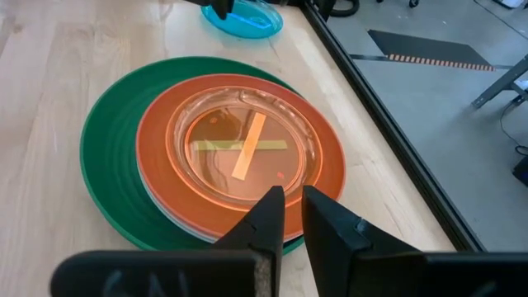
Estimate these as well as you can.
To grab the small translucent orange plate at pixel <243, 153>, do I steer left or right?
left
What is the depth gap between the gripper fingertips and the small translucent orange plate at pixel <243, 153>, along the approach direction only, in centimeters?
16.5
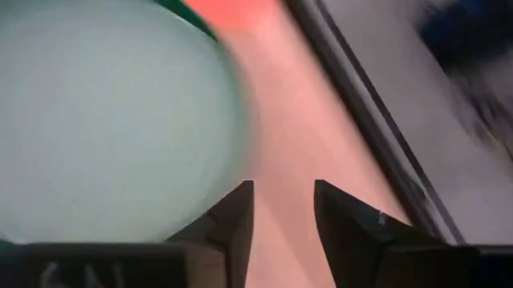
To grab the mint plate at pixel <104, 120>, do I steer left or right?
left
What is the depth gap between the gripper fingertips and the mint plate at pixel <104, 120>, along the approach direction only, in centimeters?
9.2
